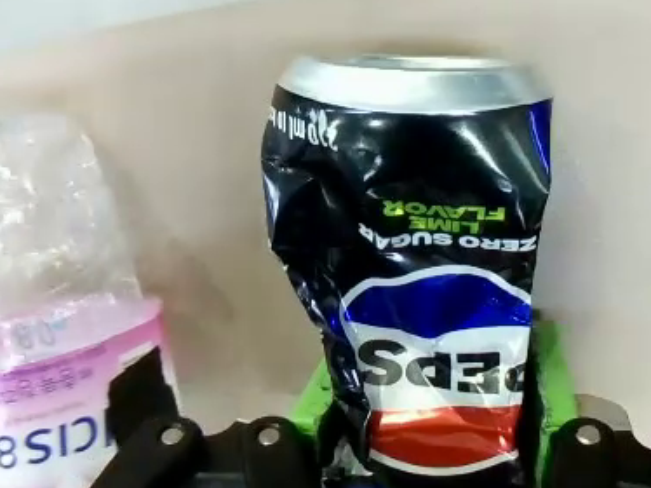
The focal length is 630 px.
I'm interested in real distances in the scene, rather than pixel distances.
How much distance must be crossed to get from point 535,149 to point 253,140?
0.07 meters

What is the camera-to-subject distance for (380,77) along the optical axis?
0.318 feet

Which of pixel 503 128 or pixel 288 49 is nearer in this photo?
pixel 503 128

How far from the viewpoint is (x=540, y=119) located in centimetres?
9.9

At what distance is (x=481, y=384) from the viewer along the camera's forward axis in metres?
0.11

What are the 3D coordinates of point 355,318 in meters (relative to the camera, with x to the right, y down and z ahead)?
(0.005, 0.013, 0.112)

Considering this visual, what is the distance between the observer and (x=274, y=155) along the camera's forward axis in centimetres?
10.9

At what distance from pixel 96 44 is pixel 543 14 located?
106 mm

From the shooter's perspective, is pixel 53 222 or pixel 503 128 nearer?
pixel 503 128

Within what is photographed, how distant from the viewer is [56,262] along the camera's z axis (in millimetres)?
133

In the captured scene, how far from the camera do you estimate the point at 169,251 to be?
0.15 metres

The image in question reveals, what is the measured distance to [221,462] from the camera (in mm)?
109

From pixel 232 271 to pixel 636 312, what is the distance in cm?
10.2

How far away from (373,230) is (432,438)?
0.04 m

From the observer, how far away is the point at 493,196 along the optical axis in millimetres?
99

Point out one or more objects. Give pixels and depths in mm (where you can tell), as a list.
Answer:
- clear plastic bottle [18, 318]
- black-blue can [408, 283]: 107 mm

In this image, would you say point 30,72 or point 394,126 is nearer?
point 394,126

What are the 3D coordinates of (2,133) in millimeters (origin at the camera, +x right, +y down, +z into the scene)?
(-74, -24, 130)
